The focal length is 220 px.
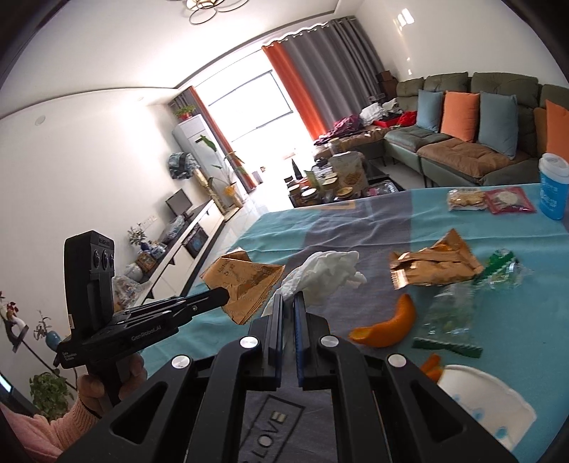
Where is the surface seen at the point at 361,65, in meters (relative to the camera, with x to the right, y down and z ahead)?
(1.193, -2.881, 2.432)

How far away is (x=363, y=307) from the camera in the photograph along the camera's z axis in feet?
0.672

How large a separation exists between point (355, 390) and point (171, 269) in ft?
7.019

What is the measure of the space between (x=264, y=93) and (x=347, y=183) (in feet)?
10.705

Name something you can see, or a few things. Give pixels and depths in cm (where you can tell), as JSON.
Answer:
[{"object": "white dish", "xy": [491, 406]}, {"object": "torn gold packet", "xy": [437, 264], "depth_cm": 16.9}, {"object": "crumpled white tissue", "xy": [320, 274], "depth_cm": 12.5}, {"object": "orange peel", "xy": [388, 326], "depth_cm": 15.3}, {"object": "green-and-clear wrapper", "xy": [505, 267]}, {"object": "white lid", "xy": [554, 163]}]

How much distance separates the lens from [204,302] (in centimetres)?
18.6

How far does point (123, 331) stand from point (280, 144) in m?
4.187

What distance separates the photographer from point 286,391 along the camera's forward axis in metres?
0.166

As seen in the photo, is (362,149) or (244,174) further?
(244,174)

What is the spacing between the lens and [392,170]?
2.025 metres

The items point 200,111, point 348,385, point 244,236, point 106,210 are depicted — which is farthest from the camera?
point 200,111

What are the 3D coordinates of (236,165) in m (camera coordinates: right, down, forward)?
(-0.852, -1.381, 3.488)

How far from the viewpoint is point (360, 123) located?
237.0 centimetres

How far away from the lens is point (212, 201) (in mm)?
2964

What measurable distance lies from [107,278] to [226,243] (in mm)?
2406

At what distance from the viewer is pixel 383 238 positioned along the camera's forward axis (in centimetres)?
26.7

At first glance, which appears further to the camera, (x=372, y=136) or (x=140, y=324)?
(x=372, y=136)

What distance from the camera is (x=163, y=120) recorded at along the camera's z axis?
9.092 feet
